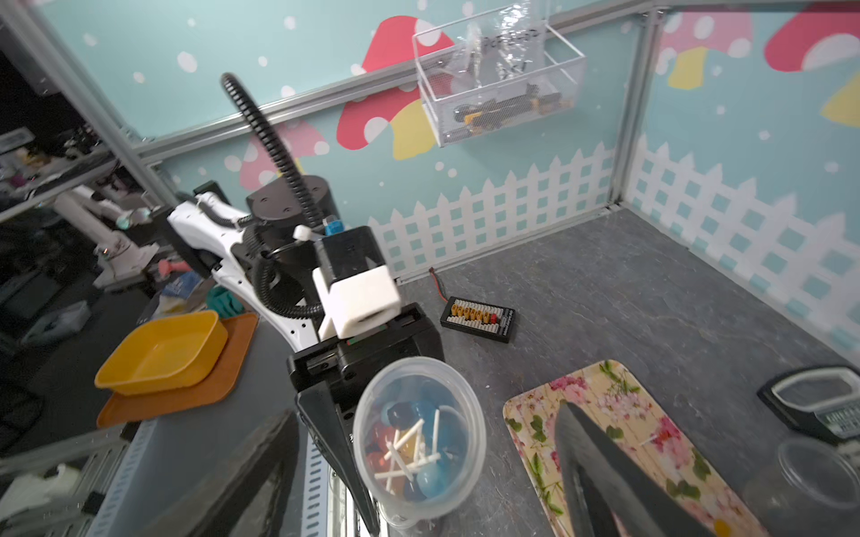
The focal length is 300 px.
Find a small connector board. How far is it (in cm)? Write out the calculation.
Pixel: (482, 319)
Edge pixels: (443, 309), (512, 326)
Apparent size = √((512 − 443)² + (326 − 309)²) = 71 px
True size ≈ 14.5 cm
Depth = focal length × true size / apparent size = 300 × 14.5 / 71 = 61.3 cm
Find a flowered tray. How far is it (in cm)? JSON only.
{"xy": [601, 388], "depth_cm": 48.4}
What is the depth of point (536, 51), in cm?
54.1
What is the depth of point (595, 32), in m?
0.613
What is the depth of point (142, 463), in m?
0.563
